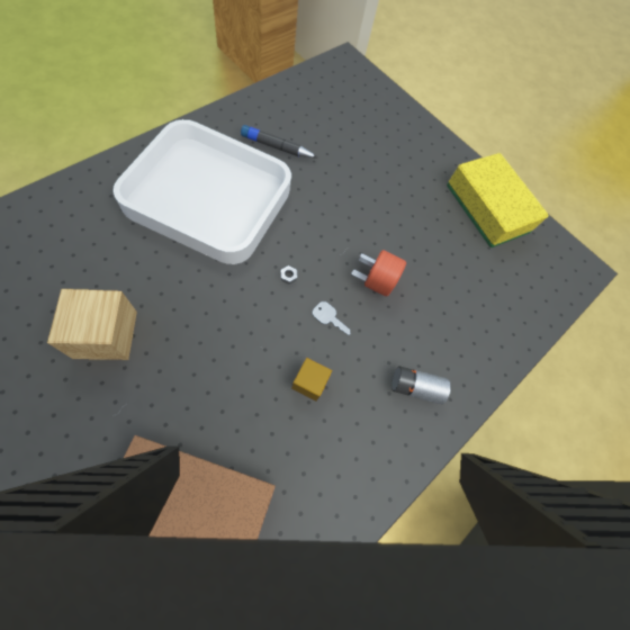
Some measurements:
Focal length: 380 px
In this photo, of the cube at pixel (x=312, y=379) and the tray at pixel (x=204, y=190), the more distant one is the tray.
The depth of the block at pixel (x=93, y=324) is 32.4 cm.
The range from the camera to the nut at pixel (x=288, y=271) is 42.1 cm.
